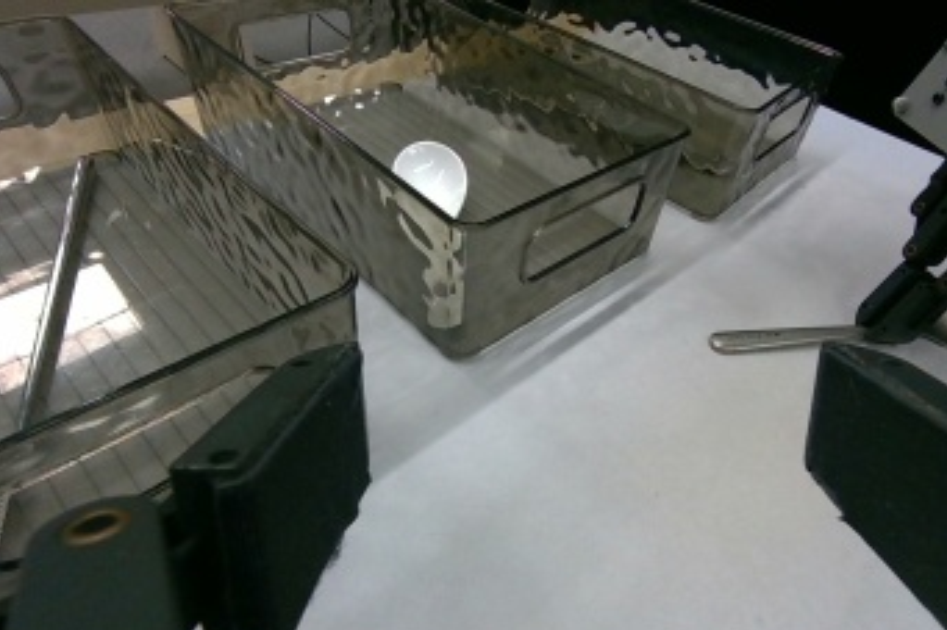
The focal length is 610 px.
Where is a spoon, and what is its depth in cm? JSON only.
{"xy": [429, 165], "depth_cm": 34.9}
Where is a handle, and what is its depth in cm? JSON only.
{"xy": [773, 339], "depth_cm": 31.1}
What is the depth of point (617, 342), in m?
0.299
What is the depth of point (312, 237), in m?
0.208
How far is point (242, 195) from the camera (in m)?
0.233
